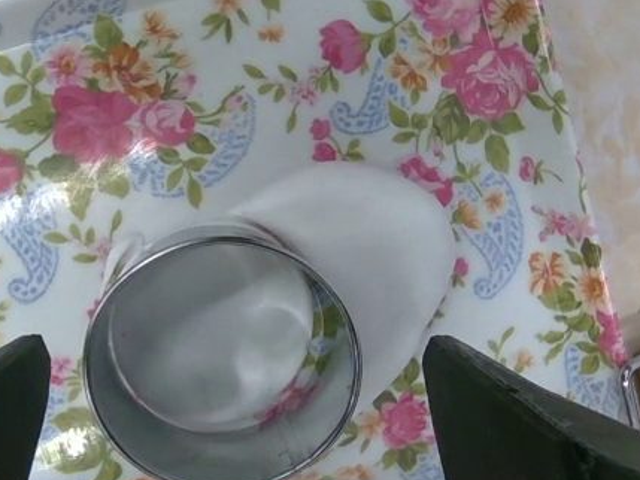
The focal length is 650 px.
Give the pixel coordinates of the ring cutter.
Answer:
[223, 357]

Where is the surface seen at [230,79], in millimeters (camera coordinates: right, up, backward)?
(-27, 48, -195)

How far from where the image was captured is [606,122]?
0.739 ft

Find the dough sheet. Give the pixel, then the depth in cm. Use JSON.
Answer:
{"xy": [382, 252], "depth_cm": 19.8}

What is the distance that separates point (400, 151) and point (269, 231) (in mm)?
49

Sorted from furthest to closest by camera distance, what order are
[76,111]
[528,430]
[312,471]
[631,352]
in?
[631,352] → [312,471] → [76,111] → [528,430]

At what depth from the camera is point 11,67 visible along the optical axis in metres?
0.18

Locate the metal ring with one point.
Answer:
(218, 456)

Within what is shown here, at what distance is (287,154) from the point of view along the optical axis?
0.20 m

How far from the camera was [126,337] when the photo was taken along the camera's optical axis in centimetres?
19.1

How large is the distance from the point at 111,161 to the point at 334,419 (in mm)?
106

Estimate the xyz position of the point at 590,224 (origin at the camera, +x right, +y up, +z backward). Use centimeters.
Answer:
(8.3, 0.5, -20.9)

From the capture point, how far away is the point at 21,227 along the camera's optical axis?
184 mm

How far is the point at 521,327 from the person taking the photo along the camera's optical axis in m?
0.22

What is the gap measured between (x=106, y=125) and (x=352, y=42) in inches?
3.12

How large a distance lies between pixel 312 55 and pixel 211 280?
0.07m

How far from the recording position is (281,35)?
197 millimetres

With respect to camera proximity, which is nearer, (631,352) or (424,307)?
(424,307)

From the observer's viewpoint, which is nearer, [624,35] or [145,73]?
[145,73]

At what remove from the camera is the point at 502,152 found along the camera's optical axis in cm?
21.6
